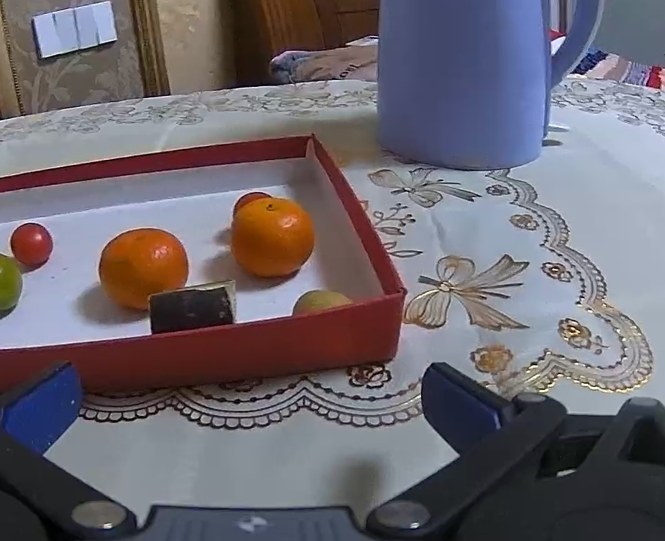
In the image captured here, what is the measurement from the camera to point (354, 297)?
0.823 ft

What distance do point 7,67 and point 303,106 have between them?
666mm

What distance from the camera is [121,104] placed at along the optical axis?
60.8cm

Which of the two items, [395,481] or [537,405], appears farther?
[395,481]

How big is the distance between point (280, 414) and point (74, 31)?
1.001 metres

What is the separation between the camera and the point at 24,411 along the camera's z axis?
8.9cm

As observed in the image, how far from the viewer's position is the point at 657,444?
0.075 meters

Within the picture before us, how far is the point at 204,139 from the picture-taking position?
0.465 meters

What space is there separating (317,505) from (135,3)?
1.110 m

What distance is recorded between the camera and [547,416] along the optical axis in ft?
0.281

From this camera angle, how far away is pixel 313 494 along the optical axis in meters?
0.163

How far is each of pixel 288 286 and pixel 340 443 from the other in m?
0.101

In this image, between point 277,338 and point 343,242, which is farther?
point 343,242

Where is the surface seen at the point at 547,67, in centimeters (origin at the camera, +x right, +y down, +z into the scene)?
(18.6, -16.4, 38.5)

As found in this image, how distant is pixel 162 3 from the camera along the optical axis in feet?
3.423

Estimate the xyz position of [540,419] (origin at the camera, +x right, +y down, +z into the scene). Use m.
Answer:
(0.038, 0.027, 0.085)

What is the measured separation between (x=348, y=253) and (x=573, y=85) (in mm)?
550

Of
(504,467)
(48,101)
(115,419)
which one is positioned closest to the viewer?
(504,467)

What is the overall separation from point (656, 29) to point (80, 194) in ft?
11.931

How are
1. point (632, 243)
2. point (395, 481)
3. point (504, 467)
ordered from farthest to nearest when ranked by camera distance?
point (632, 243) → point (395, 481) → point (504, 467)

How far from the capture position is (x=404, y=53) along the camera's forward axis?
1.251ft

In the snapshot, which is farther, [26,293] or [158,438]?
[26,293]

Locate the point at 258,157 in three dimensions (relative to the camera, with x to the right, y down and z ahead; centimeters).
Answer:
(-5.0, -7.8, 35.0)
